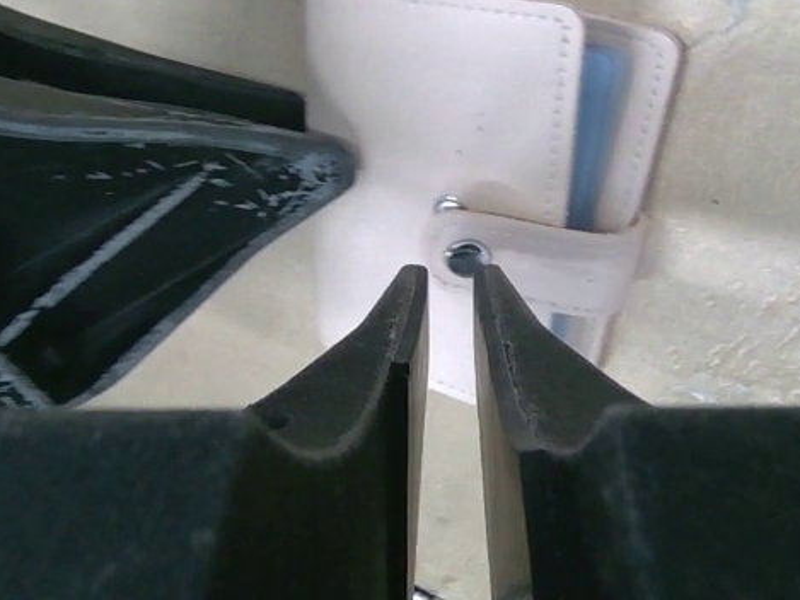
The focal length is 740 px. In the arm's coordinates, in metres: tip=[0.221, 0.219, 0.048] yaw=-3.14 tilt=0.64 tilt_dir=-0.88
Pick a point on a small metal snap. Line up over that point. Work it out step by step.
Small metal snap: pixel (461, 251)
Spot straight below the gripper: (495, 231)
Gap right in the picture ~ -0.008 m
Gap up in the picture ~ -0.007 m
Picture right, in the arm's axes = (cos(yaw), sin(yaw)) = (cos(-3.14), sin(-3.14)) = (-1.000, -0.002)
Picture up, in the arm's axes = (-sin(yaw), cos(yaw)) = (0.002, -1.000)
Move = gap right * picture right + gap up * picture up = -0.008 * (-1.000, -0.002) + (-0.007) * (0.002, -1.000) = (0.008, 0.007) m
Goal = tip + move = (0.221, 0.219) + (0.008, 0.007) = (0.229, 0.226) m
Distance to move = sqrt(0.008**2 + 0.007**2) = 0.011 m
Lined up to begin with (within 0.02 m)? 0.011 < 0.02, so yes
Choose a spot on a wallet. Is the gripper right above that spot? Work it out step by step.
Wallet: pixel (490, 92)
Spot straight below the gripper: (495, 231)
Gap right in the picture ~ -0.002 m
Gap up in the picture ~ 0.031 m
Picture right, in the arm's axes = (cos(yaw), sin(yaw)) = (cos(-3.14), sin(-3.14)) = (-1.000, -0.002)
Picture up, in the arm's axes = (-sin(yaw), cos(yaw)) = (0.002, -1.000)
Move = gap right * picture right + gap up * picture up = -0.002 * (-1.000, -0.002) + 0.031 * (0.002, -1.000) = (0.002, -0.031) m
Goal = tip + move = (0.221, 0.219) + (0.002, -0.031) = (0.223, 0.188) m
Distance to move = sqrt(0.002**2 + (-0.031)**2) = 0.031 m
Lined up (within 0.02 m)? 0.031 >= 0.02, so no
